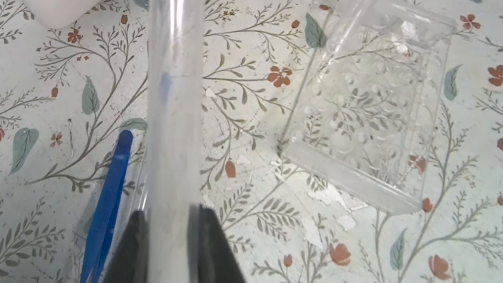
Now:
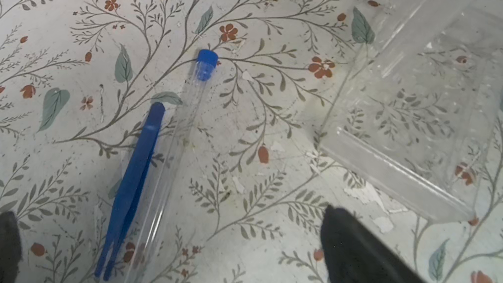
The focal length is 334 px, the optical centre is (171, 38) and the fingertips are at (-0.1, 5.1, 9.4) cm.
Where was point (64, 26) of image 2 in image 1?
[28, 64]
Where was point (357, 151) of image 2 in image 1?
[315, 156]
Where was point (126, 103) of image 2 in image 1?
[95, 135]
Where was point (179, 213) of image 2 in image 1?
[153, 238]
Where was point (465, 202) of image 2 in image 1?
[415, 193]
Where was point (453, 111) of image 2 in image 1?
[403, 104]
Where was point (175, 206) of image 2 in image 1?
[149, 232]
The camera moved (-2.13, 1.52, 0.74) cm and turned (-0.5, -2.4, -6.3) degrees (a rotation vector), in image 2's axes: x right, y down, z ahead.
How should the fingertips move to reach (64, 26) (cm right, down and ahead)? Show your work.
Match in image 1: (28, 64)
Lens distortion: small
With the camera's turn undone = (28, 64) rotated by (0.5, 2.4, 6.3) degrees = (43, 46)
Disparity in x = 43 - 64 = -21 px
Pixels from centre = 43 - 171 = -128 px
Depth = (focal length * move right - pixels from centre * move ahead) / disparity = (334 * (-2.13) - (-128) * 0.74) / (-21) = (-711.42 - (-94.72)) / (-21) = -616.7 / (-21) = 29.4 cm
Right of the camera ~ -9.4 cm
Down from the camera ~ -0.9 cm
From the fingertips = (right, down, depth) - fingertips = (-9.4, -0.9, 29.4) - (-0.1, 5.1, 9.4) = (-9.3, -6.0, 20.0) cm
Between the fingers? no
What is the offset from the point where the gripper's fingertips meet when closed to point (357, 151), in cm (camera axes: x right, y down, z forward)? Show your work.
Match in image 1: (315, 156)
Lens distortion: small
With the camera's turn undone = (315, 156) rotated by (0.5, 2.4, 6.3) degrees = (317, 171)
Disparity in x = 317 - 357 = -40 px
Pixels from centre = 317 - 171 = 146 px
Depth = (focal length * move right - pixels from centre * move ahead) / disparity = (334 * (-2.13) - 146 * 0.74) / (-40) = (-711.42 - 108.04) / (-40) = -819.46 / (-40) = 20.5 cm
Right of the camera ~ 11.5 cm
Down from the camera ~ 6.5 cm
From the fingertips = (right, down, depth) - fingertips = (11.5, 6.5, 20.5) - (-0.1, 5.1, 9.4) = (11.6, 1.4, 11.1) cm
Between the fingers? no
